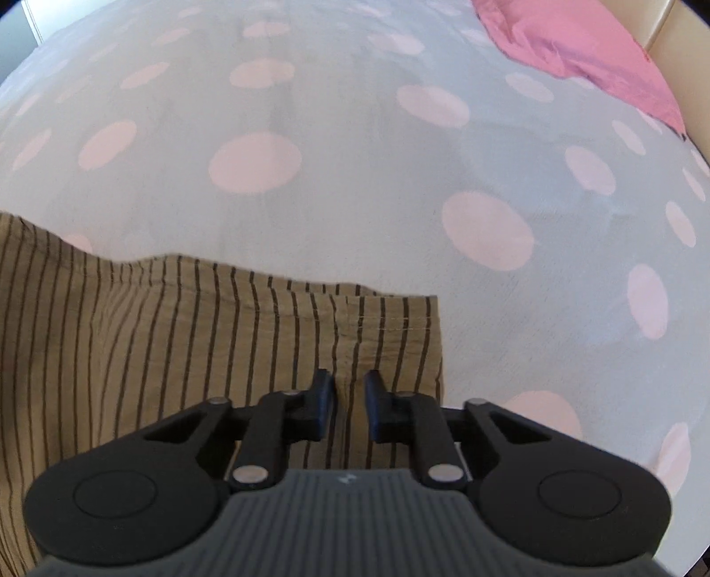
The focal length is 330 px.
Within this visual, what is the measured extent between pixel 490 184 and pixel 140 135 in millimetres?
311

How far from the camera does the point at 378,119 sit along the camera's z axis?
0.250 metres

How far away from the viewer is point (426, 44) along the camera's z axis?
322 mm

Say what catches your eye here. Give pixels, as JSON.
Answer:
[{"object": "pink pillow", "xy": [577, 45]}]

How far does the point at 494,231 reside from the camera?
0.701 feet

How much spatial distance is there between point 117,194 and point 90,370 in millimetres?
141

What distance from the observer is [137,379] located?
14.9 cm

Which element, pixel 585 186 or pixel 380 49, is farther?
pixel 380 49

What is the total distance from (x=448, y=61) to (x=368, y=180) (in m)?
0.239

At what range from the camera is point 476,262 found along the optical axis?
0.203 m

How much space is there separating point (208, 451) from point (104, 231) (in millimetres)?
220

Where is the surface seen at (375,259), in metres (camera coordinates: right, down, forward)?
(0.016, -0.025, 0.199)

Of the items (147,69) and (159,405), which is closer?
(159,405)

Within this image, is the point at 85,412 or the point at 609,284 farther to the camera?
the point at 609,284

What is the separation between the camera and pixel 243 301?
0.582 ft

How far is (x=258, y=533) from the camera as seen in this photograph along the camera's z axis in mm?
41

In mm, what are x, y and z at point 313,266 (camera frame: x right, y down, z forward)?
(-21, -20, 196)

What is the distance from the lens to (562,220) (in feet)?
0.733
